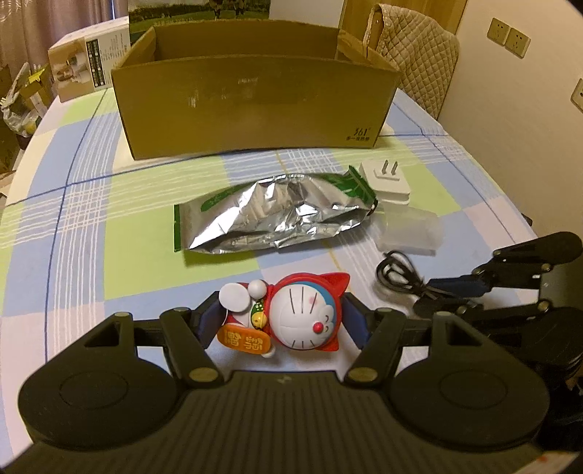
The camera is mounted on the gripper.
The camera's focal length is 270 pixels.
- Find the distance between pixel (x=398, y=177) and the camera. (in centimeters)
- about 29.6 cm
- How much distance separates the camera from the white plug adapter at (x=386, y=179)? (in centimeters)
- about 29.6 cm
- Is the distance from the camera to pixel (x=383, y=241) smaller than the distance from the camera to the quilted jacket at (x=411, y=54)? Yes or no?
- yes
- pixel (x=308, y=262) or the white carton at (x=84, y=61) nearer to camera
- pixel (x=308, y=262)
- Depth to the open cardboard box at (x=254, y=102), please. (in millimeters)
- about 278 mm
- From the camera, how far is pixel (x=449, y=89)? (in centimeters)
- about 82.6 cm
